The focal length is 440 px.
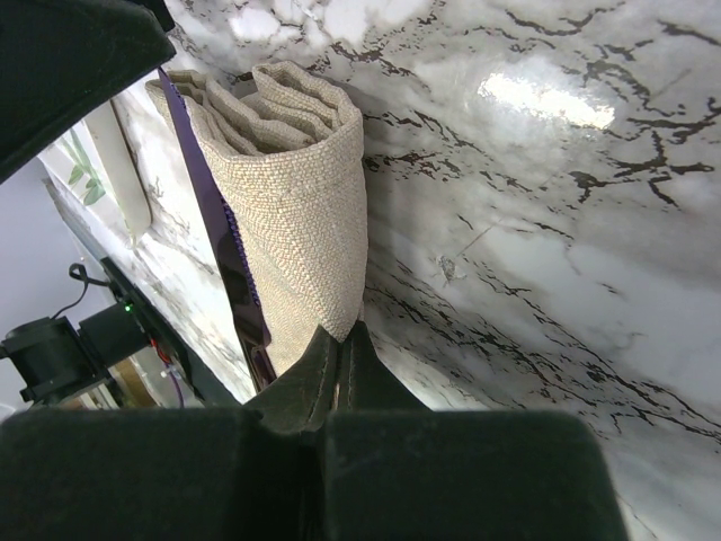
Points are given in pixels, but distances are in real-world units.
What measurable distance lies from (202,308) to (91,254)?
401mm

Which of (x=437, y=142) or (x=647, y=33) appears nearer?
(x=647, y=33)

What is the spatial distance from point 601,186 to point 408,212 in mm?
48

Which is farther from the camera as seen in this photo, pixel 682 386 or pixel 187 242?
pixel 187 242

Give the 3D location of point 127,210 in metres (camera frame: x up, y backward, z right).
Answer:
(0.039, -0.275, -0.147)

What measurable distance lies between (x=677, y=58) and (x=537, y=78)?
20 mm

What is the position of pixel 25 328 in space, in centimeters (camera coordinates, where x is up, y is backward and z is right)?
(-5.6, -44.2, -34.2)

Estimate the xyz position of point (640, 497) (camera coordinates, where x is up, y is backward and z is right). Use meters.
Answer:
(-0.053, -0.104, 0.066)

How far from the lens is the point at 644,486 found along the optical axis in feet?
0.332

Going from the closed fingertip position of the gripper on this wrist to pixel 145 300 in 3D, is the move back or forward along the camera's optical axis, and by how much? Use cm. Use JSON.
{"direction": "forward", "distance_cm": 34.7}

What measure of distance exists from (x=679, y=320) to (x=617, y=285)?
0.037 ft

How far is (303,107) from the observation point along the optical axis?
109 millimetres

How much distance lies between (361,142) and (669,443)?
0.303 ft

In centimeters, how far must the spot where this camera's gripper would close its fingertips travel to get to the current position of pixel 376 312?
1.2

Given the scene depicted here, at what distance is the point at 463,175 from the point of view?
0.315 ft

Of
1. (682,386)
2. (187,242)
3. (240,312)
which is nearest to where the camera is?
(682,386)

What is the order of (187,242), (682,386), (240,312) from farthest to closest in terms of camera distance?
(187,242) → (240,312) → (682,386)

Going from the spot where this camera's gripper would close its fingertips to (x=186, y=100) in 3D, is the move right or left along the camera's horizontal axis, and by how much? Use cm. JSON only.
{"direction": "left", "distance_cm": 4.1}

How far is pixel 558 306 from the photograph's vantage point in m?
0.095

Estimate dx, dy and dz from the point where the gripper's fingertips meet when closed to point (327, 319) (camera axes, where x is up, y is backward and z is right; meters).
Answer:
(0.007, 0.031, -0.004)

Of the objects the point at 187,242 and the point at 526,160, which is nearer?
the point at 526,160

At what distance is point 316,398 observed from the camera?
0.277 ft

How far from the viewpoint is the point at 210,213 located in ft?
0.485

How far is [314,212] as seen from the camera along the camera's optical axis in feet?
0.320

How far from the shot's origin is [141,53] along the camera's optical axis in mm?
112

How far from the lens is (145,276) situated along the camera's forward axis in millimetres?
421

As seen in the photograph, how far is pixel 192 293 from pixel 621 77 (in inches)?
12.02
